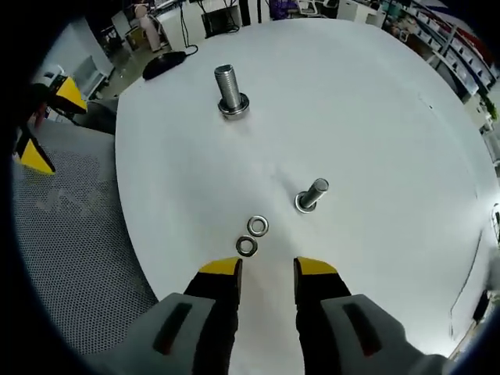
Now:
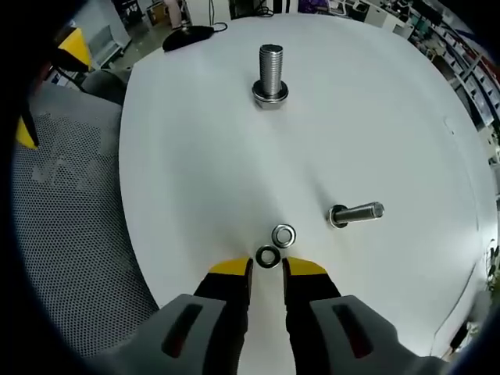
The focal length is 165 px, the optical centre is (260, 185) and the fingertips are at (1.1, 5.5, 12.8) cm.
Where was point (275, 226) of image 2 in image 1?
[249, 219]
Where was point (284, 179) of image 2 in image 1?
[253, 177]
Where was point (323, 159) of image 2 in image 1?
[286, 154]
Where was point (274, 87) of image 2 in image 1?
[235, 101]
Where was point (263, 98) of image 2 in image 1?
[228, 112]
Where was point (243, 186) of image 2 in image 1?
[219, 189]
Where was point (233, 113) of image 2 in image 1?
[205, 128]
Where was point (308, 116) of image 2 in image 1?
[270, 119]
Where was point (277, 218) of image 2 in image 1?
[250, 212]
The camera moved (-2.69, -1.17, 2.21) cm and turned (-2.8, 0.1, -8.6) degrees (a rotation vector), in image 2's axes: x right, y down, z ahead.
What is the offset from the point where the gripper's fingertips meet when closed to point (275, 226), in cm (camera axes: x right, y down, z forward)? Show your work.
In image 1: (249, 219)
Lens distortion: small
With the camera's turn undone = (249, 219) rotated by (2.8, -0.1, 8.6) degrees = (244, 209)
Disparity in x = 244 - 275 = -31 px
Pixels from centre = 244 - 260 = -16 px
Depth = (focal length * move right - pixels from centre * move ahead) / disparity = (165 * (-2.69) - (-16) * 2.21) / (-31) = (-443.85 - (-35.36)) / (-31) = -408.49 / (-31) = 13.2 cm
Right of the camera ≈ 1.3 cm
Down from the camera ≈ 3.4 cm
From the fingertips = (right, down, depth) - fingertips = (1.3, 3.4, 13.2) - (1.1, 5.5, 12.8) = (0.2, -2.1, 0.4) cm
If I closed now, would that point be between the fingertips? no
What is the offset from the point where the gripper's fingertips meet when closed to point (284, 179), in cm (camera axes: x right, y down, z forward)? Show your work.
In image 1: (253, 177)
Lens distortion: small
With the camera's turn undone = (253, 177) rotated by (2.8, -0.1, 8.6) degrees = (255, 168)
Disparity in x = 255 - 284 = -29 px
Pixels from centre = 255 - 260 = -5 px
Depth = (focal length * move right - pixels from centre * move ahead) / disparity = (165 * (-2.69) - (-5) * 2.21) / (-29) = (-443.85 - (-11.05)) / (-29) = -432.8 / (-29) = 14.9 cm
Right of the camera = (x - centre x) * depth / focal length = (284 - 260) * 14.9 / 165 = 2.2 cm
Down from the camera = (y - centre y) * depth / focal length = (179 - 185) * 14.9 / 165 = -0.5 cm
From the fingertips = (right, down, depth) - fingertips = (2.2, -0.5, 14.9) - (1.1, 5.5, 12.8) = (1.1, -6.0, 2.1) cm
If I closed now, would that point be between the fingertips? no
